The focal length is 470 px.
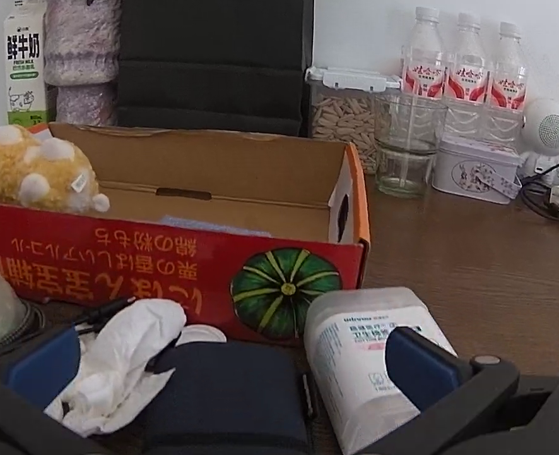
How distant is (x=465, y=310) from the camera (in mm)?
314

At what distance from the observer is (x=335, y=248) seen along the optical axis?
240mm

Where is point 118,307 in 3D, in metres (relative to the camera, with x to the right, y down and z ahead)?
(-0.088, 0.045, 0.246)

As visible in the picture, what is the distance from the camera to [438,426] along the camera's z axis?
0.07m

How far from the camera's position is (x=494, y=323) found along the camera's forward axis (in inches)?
11.82

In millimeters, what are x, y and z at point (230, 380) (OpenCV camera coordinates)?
(-20, 66, 194)

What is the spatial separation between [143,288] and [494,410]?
219 millimetres

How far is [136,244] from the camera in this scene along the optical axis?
248 millimetres

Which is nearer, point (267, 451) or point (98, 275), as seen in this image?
point (267, 451)

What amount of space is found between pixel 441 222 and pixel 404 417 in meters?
0.32

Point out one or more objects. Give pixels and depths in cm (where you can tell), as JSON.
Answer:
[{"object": "lilac cloth", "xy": [188, 223]}, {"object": "dark blue pouch", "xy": [226, 394], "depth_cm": 18.6}]

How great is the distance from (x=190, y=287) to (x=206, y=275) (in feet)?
0.04

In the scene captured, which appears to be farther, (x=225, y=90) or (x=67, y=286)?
(x=225, y=90)

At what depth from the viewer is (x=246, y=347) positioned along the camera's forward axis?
22.1cm

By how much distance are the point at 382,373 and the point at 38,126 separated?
43.2cm

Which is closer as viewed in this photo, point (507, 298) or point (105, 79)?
point (507, 298)

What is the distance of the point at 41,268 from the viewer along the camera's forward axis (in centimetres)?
26.3

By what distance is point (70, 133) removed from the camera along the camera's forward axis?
18.25 inches
